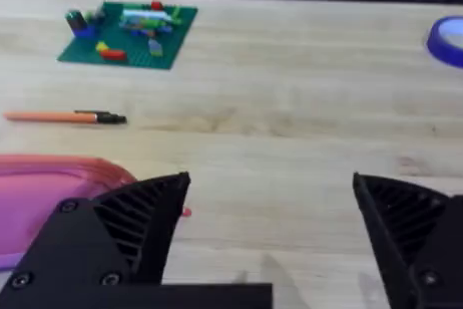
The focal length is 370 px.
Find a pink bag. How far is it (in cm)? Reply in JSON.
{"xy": [4, 189], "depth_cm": 27.8}
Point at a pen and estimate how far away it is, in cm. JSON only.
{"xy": [81, 116], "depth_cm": 43.0}
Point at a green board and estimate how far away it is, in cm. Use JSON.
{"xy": [79, 52], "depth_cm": 52.0}
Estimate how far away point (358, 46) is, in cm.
53.4
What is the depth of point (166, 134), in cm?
42.2
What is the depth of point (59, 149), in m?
0.41
